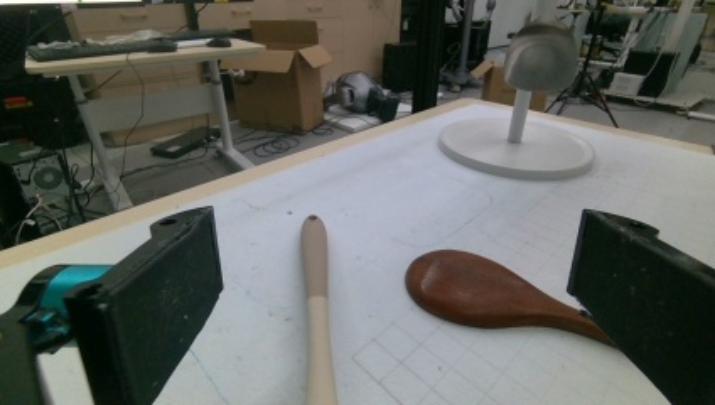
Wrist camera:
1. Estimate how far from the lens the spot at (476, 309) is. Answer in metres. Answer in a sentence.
The spot at (476, 309) appears at a camera distance of 0.248 m.
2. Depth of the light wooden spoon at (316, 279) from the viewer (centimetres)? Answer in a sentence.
The distance from the camera to the light wooden spoon at (316, 279) is 25.5 cm.
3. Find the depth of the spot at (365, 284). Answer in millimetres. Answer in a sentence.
From the viewpoint of this photo, the spot at (365, 284) is 287 mm away.
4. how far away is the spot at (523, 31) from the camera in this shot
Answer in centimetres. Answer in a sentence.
Relative to the camera, the spot at (523, 31) sits at a depth of 42.1 cm.
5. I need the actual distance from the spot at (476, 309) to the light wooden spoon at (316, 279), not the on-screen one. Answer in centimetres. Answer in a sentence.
In the real scene, the spot at (476, 309) and the light wooden spoon at (316, 279) are separated by 11.2 cm, point to point.
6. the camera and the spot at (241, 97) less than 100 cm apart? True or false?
False.
